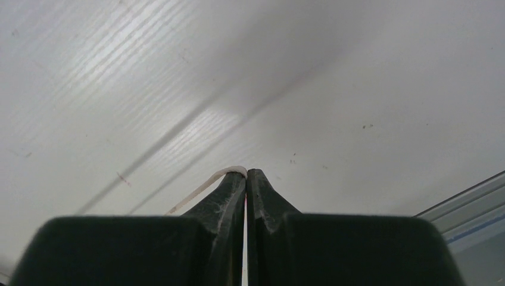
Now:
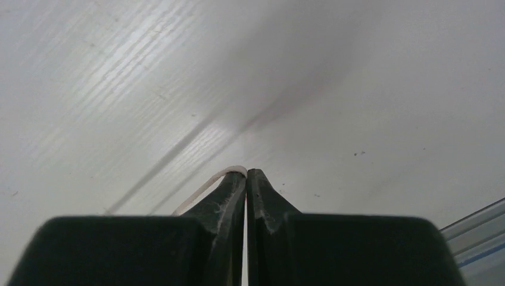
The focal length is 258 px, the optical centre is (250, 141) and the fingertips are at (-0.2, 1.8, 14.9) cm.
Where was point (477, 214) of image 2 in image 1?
[472, 190]
